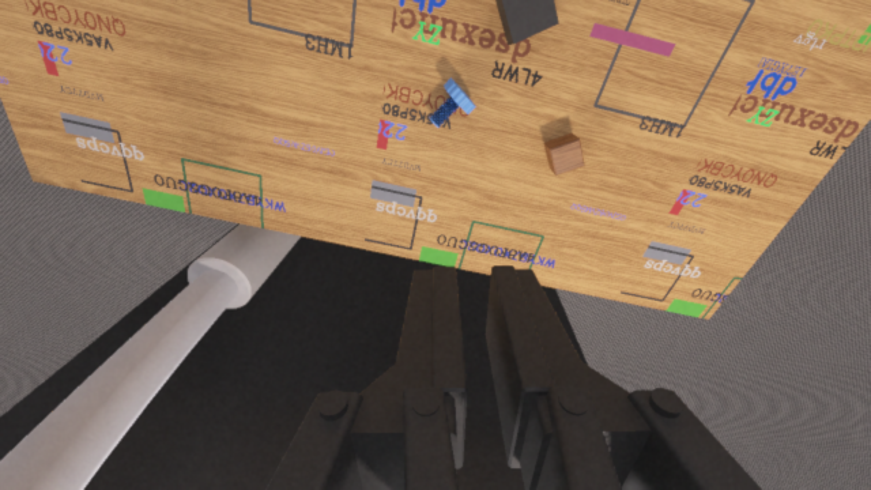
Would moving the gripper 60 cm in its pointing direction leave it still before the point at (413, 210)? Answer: no
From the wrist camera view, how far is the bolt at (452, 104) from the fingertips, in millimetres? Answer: 305 mm
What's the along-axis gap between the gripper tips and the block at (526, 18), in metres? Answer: 0.286 m
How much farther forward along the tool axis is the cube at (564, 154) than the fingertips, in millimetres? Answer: 291 mm
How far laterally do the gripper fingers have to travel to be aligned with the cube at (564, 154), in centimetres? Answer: 12.8 cm to the right
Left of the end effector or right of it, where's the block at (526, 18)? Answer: right
